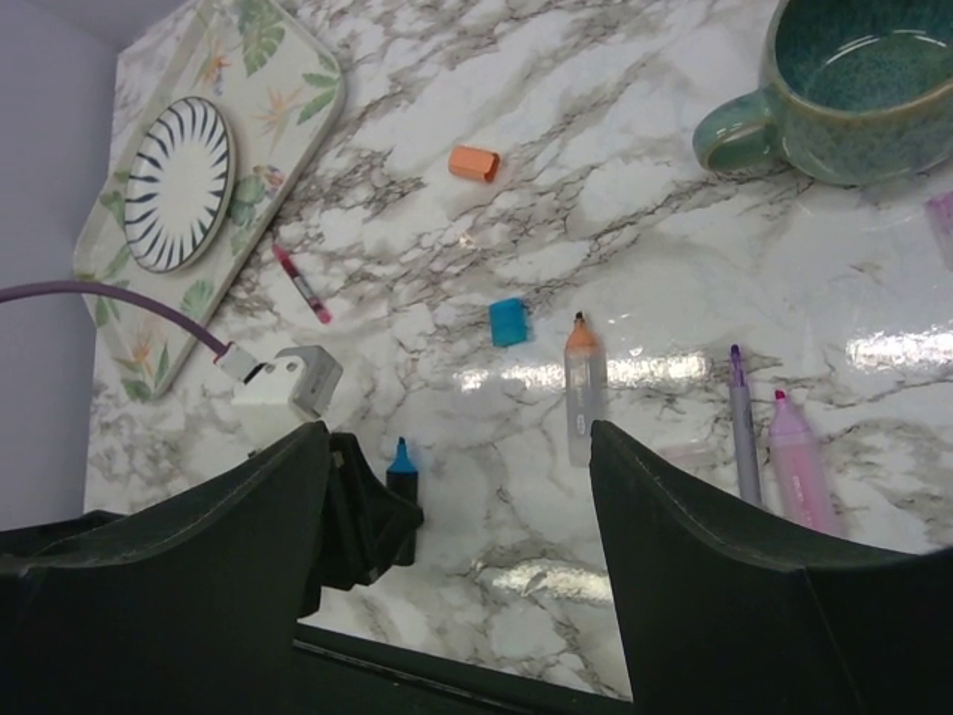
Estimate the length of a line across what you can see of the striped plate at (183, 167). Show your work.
Real size ≈ 20.1 cm
Edges: (158, 271), (201, 98)
Size in pixels = √((201 - 158)² + (271 - 98)²) = 178 px
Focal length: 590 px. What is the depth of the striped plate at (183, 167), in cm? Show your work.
Distance = focal length × real size / size in pixels = 590 × 20.1 / 178 = 66.6 cm
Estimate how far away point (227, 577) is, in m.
0.09
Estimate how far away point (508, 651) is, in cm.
40.9
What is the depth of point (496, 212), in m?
0.45
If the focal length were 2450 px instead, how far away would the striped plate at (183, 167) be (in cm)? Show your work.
Distance = focal length × real size / size in pixels = 2450 × 20.1 / 178 = 276.7 cm
